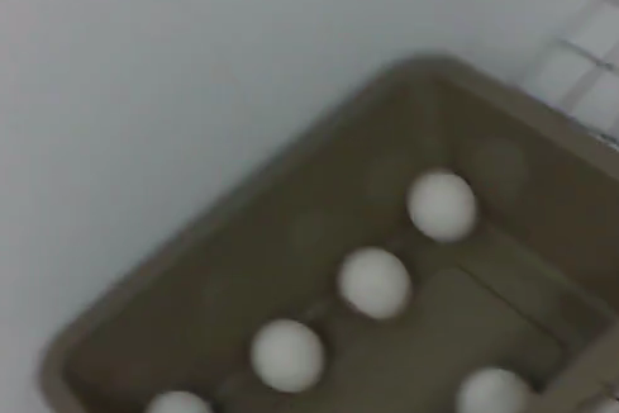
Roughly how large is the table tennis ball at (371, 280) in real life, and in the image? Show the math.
True size ≈ 4.1 cm
Endpoints: (342, 266), (407, 299)
Size in pixels = √((407 - 342)² + (299 - 266)²) = 73 px
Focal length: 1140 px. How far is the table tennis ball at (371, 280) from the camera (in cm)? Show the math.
Depth = focal length · true size / size in pixels = 1140 · 4.1 / 73 = 64.0 cm
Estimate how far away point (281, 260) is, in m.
0.649
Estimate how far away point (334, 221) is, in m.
0.656
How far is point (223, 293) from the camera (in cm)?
63.4
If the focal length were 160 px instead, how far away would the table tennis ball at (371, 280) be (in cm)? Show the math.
Depth = focal length · true size / size in pixels = 160 · 4.1 / 73 = 9.0 cm
